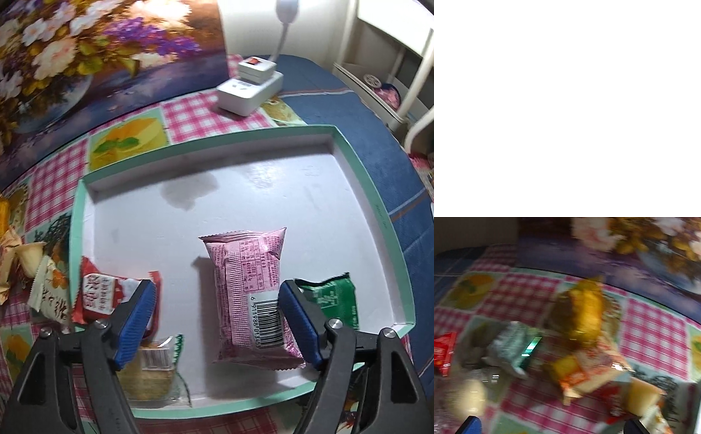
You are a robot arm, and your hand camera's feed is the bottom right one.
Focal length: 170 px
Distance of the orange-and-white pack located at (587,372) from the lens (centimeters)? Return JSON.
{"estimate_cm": 17.5}

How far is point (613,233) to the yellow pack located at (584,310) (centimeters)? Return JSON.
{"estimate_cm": 15.6}

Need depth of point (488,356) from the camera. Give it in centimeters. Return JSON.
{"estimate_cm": 20.5}

